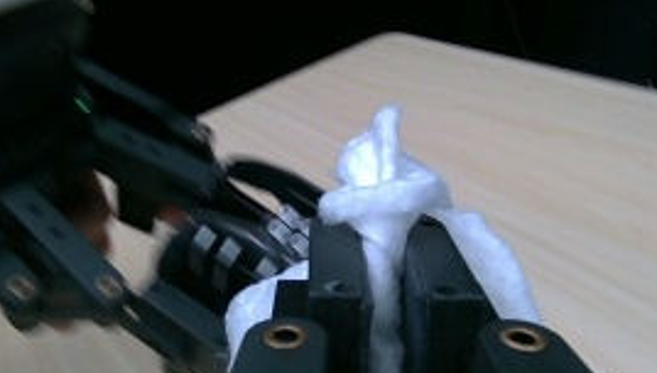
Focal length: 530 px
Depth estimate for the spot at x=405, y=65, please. 59.3 centimetres
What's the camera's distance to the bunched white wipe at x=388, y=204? 9.5 centimetres
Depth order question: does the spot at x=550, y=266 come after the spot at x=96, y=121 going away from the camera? Yes
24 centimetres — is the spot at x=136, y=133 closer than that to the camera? Yes
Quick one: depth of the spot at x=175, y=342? 15.1 centimetres
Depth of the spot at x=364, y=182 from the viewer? 10.1 centimetres
